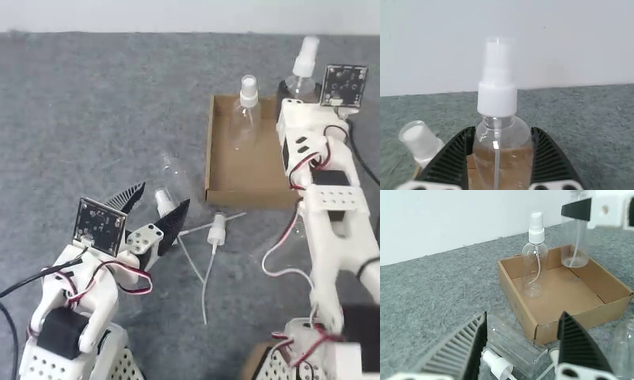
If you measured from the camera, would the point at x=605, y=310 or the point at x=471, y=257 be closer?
The point at x=605, y=310
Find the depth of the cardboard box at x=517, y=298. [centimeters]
About 24.4 centimetres
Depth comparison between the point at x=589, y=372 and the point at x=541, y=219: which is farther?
The point at x=541, y=219
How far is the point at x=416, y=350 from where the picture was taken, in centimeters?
About 24.9 centimetres
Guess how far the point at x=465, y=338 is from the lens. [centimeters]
About 9.6 centimetres
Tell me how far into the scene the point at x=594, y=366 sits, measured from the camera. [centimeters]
About 7.7 centimetres
